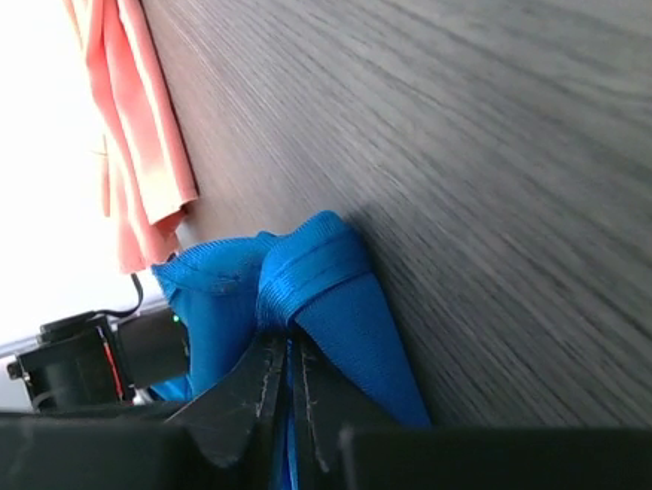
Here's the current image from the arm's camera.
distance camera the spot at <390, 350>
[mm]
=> 106
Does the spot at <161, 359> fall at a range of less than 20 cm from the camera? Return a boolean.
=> false
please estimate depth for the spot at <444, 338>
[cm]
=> 9.5
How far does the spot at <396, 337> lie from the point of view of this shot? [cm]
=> 10.9
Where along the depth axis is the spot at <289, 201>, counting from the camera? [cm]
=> 15.5
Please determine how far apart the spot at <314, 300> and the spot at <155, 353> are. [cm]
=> 38.7
